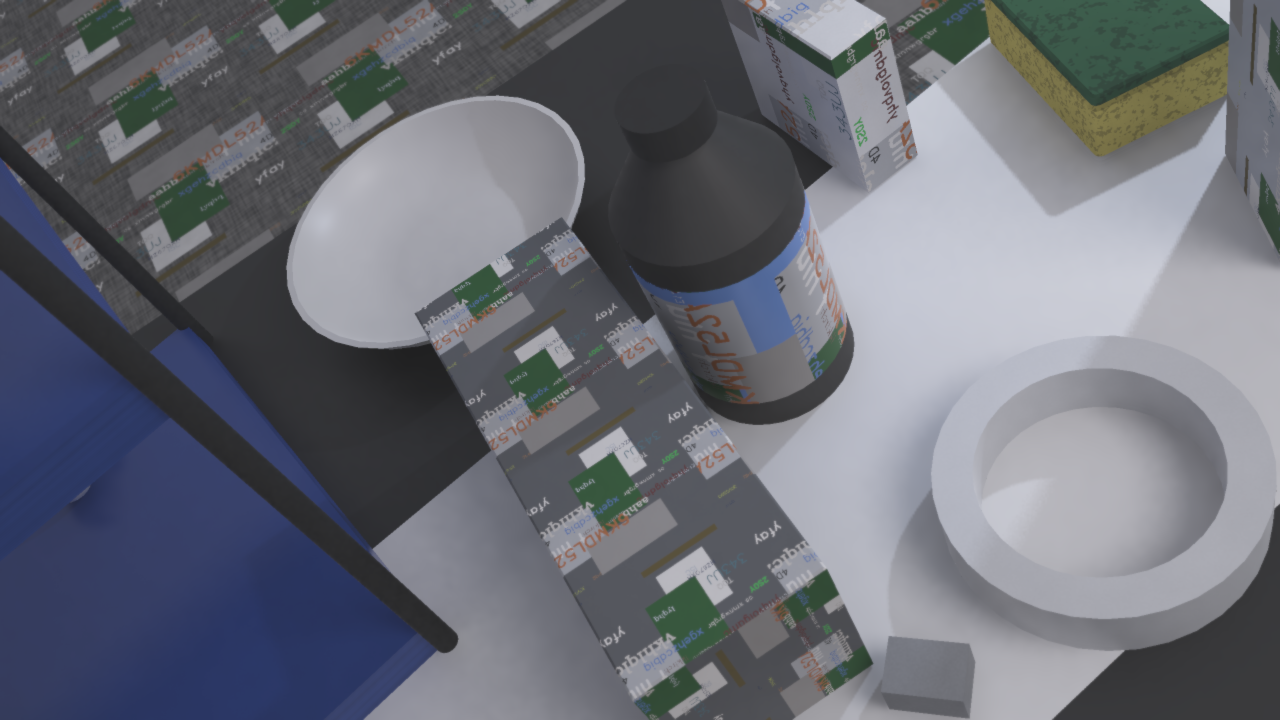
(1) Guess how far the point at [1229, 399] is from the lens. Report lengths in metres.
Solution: 0.398
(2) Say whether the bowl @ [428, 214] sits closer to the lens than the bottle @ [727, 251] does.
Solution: no
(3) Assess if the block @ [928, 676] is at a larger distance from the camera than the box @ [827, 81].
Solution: no
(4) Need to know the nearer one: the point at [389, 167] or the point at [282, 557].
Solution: point at [282, 557]
